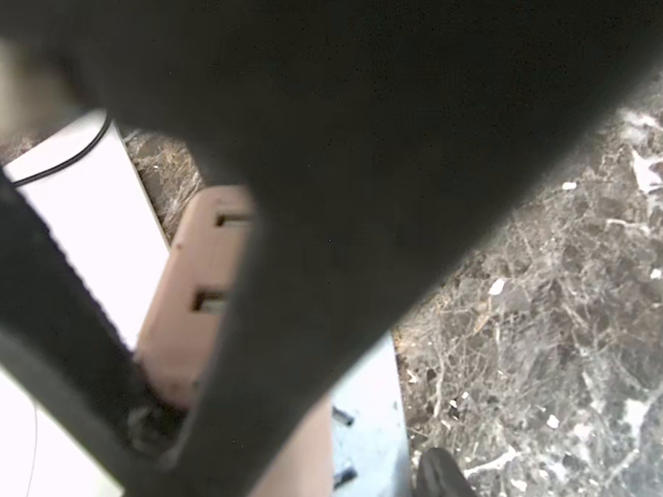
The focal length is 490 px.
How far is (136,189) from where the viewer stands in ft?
0.858

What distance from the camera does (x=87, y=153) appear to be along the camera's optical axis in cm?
28.1

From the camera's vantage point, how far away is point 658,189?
0.713 ft

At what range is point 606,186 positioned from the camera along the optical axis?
222 mm

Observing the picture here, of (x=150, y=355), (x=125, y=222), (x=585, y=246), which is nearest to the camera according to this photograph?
(x=150, y=355)

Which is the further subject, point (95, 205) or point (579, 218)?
point (95, 205)

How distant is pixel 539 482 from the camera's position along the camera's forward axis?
18.3 centimetres

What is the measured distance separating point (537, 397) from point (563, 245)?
0.200 ft

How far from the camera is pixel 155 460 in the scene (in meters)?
0.060

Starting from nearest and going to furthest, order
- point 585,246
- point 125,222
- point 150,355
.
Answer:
point 150,355 → point 585,246 → point 125,222

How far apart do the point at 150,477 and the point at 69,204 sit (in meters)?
0.245

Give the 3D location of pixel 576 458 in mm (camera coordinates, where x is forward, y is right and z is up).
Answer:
(184, 83, -66)

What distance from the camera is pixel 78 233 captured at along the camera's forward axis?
255 millimetres

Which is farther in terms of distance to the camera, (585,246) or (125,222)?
(125,222)

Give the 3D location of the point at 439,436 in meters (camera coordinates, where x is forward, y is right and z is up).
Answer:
(0.195, 0.039, -0.064)

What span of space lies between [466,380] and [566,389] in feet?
0.114

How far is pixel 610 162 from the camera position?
22.6 centimetres

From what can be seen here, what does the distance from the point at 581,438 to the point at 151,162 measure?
9.64 inches

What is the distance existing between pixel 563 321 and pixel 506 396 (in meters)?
0.036

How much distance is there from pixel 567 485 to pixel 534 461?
0.011 metres

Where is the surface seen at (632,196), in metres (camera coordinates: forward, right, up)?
(0.218, 0.127, 0.022)

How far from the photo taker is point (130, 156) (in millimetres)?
277

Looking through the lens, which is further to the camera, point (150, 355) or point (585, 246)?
point (585, 246)
